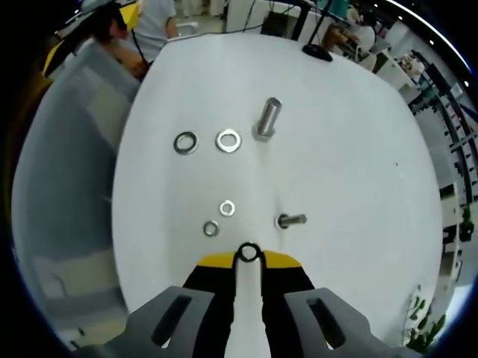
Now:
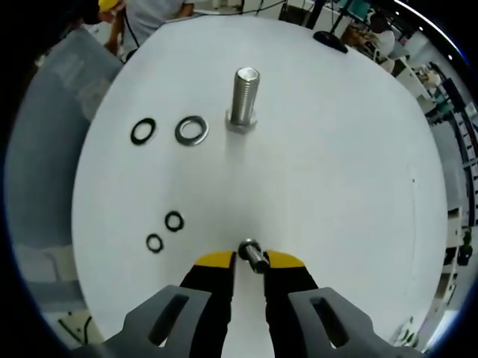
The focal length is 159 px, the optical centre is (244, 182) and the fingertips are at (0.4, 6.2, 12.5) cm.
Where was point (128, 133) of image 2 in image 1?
[171, 145]
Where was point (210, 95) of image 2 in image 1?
[234, 110]
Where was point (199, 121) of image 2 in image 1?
[232, 133]
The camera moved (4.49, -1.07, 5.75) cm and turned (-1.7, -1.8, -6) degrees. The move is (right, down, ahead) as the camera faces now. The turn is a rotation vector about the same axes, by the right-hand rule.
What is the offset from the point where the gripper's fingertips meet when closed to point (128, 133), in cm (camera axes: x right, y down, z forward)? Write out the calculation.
Match in image 1: (171, 145)
Lens distortion: too large to triangulate
Estimated depth ≈ 14.3 cm
Right of the camera ≈ -13.4 cm
Down from the camera ≈ -5.7 cm
Offset = (right, down, depth) - fingertips = (-13.4, -5.7, 14.3) - (0.4, 6.2, 12.5) = (-13.8, -11.9, 1.8) cm
Would the fingertips close on that exact spot? no
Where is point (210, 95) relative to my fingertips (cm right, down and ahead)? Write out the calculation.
Match in image 1: (234, 110)
Lens distortion: too large to triangulate
Estimated depth ≈ 16.4 cm
Right of the camera ≈ -4.0 cm
Down from the camera ≈ -10.3 cm
Offset = (right, down, depth) - fingertips = (-4.0, -10.3, 16.4) - (0.4, 6.2, 12.5) = (-4.4, -16.5, 3.9) cm
Would the fingertips close on that exact spot? no
